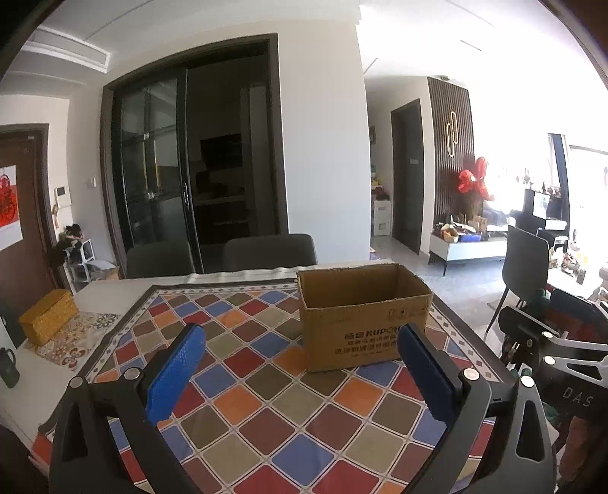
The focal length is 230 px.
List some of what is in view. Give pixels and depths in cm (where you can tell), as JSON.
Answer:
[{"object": "checked tablecloth", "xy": [266, 380], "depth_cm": 39.3}, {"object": "dark mug", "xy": [8, 367]}, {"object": "open-topped cardboard box", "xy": [361, 319], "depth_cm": 36.3}, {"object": "yellow box", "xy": [48, 315]}]

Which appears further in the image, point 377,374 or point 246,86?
point 246,86

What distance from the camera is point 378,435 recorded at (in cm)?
26.5

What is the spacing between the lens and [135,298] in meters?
0.699

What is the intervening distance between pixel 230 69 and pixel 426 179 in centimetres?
244.6

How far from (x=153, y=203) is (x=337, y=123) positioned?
5.079ft

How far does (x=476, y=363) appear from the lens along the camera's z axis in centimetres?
35.1

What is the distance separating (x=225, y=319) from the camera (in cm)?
58.8

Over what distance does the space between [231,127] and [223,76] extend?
0.468 metres

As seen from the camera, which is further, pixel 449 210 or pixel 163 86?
pixel 449 210

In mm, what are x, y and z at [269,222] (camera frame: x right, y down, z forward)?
(-237, -272, 1756)

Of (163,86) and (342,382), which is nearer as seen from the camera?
(342,382)

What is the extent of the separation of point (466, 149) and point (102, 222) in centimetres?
393.2

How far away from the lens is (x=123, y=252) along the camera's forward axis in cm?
165.0

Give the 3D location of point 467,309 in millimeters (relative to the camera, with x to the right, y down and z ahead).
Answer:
(1490, 458, 1663)

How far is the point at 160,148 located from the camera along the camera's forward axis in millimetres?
1446

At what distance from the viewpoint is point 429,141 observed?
2.199 metres

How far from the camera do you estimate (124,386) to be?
5.6 centimetres
